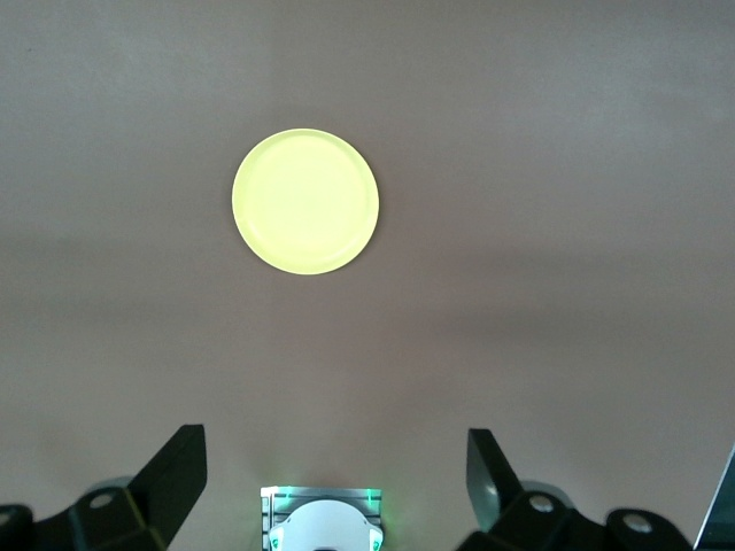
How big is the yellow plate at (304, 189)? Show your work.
Real size ≈ 18.5 cm
Edge pixels: (232, 201), (378, 201)
Apparent size = 378 - 232 = 146 px
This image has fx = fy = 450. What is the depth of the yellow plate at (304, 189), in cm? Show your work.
Distance from the camera = focal length · real size / apparent size = 450 · 18.5 / 146 = 57.0 cm
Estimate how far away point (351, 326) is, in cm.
63.2
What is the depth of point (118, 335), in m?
0.622
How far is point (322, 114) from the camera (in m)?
0.547
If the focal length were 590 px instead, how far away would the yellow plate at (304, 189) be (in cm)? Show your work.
Distance from the camera = focal length · real size / apparent size = 590 · 18.5 / 146 = 74.8 cm
